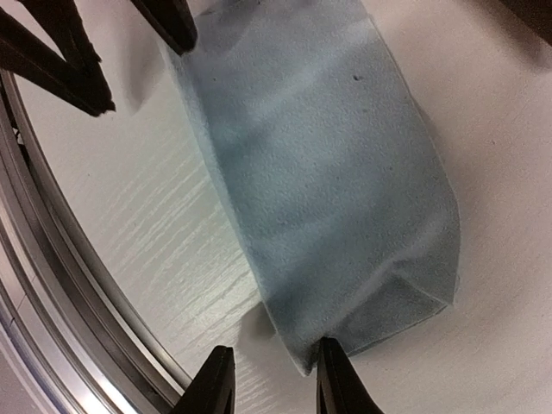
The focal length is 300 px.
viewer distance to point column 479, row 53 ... 79 mm
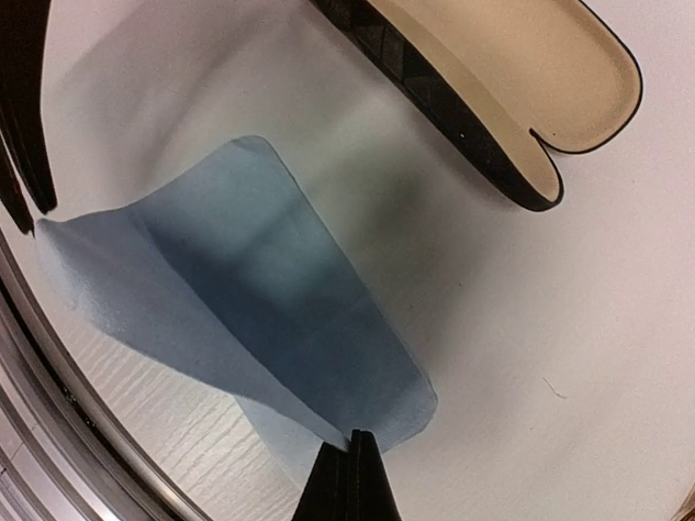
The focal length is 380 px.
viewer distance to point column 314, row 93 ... 153 mm
